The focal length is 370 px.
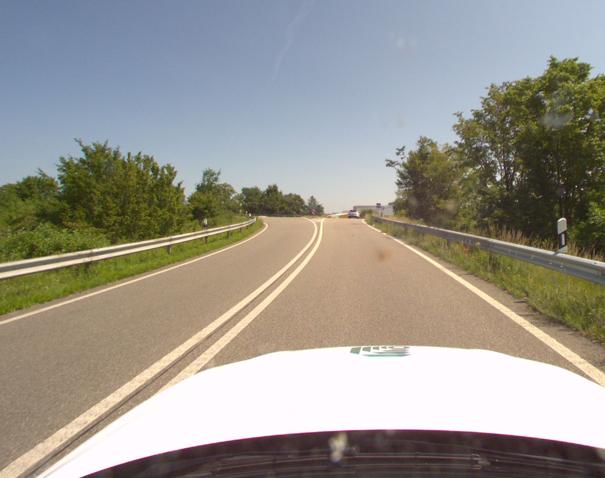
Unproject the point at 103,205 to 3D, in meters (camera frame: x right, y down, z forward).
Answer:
(-9.28, -1.70, 19.90)

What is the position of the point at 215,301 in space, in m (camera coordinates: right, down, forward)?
(-1.45, 1.07, 7.04)

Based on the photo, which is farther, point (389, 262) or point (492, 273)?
point (389, 262)

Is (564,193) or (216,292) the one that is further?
(564,193)

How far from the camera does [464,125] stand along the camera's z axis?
1855 cm

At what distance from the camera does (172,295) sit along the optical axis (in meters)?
7.89

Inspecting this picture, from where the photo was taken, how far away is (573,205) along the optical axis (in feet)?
40.6

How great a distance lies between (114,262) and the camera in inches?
463

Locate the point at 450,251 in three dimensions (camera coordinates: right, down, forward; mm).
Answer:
(4332, 397, 10136)

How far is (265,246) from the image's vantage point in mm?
17259

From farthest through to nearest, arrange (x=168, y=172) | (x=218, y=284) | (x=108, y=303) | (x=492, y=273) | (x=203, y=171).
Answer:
(x=203, y=171) > (x=168, y=172) > (x=218, y=284) > (x=108, y=303) > (x=492, y=273)

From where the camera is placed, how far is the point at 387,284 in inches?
286

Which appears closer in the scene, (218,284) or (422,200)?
(218,284)

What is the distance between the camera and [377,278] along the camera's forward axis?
803cm

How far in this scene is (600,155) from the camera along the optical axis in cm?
1178

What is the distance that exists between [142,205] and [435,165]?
2232 centimetres

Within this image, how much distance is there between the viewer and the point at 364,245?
51.4 feet

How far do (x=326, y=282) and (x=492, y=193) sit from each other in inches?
429

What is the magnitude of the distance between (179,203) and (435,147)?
74.6 feet

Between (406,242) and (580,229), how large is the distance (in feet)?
22.2

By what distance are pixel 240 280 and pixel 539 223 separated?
496 inches

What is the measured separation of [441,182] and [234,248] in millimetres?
20596

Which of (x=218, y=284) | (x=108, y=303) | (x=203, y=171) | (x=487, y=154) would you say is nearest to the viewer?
(x=108, y=303)
